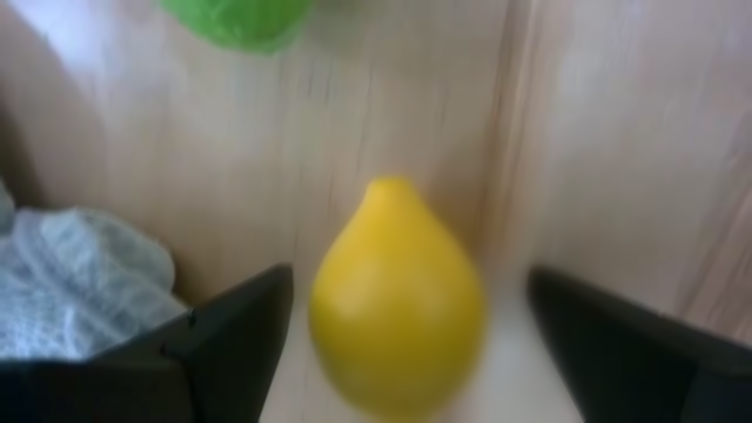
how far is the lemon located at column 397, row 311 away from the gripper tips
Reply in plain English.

The Euclidean distance from the gripper fingertips to the lemon located at column 397, row 311 is 2.3 centimetres.

